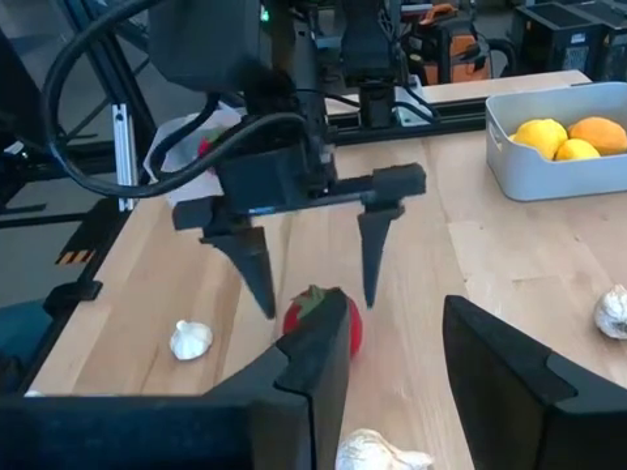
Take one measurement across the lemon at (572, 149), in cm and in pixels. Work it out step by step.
Physical span: about 4.2 cm
Edge pixels: (558, 149), (594, 149)
Span in the image = 594 - 558 = 36 px
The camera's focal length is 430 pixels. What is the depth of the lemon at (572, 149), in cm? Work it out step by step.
Depth = focal length * physical span / span in the image = 430 * 4.2 / 36 = 50.2 cm
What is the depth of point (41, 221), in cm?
216.8
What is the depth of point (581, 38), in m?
1.920
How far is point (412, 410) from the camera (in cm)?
33.7
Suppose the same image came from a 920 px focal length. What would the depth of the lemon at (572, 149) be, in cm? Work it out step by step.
Depth = focal length * physical span / span in the image = 920 * 4.2 / 36 = 107.3 cm
